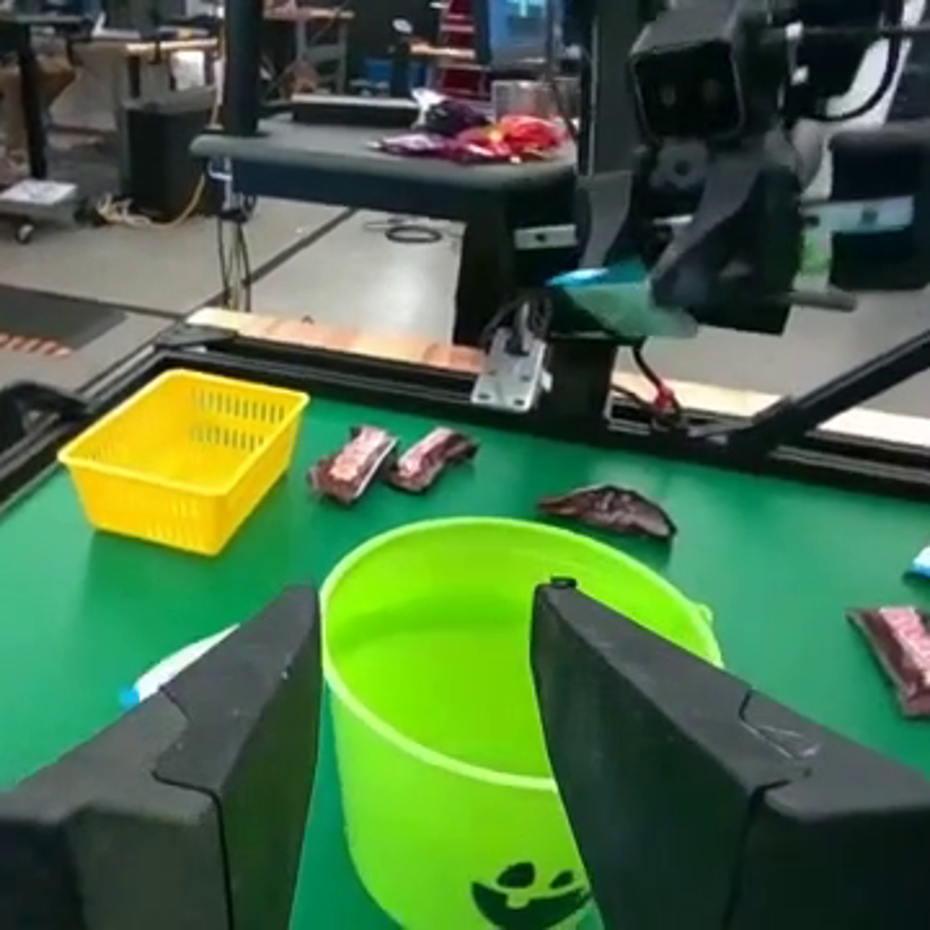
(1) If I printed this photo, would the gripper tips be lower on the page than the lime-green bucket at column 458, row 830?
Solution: No
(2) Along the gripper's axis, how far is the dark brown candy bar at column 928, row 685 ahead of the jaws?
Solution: Roughly 273 mm
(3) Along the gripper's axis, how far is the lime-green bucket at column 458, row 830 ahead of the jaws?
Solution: Roughly 114 mm
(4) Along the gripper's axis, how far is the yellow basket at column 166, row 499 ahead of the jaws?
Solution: Roughly 369 mm
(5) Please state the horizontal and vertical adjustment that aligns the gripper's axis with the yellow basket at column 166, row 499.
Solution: 123 mm left, then 131 mm down
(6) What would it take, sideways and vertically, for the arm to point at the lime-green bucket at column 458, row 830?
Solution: 23 mm right, then 142 mm down
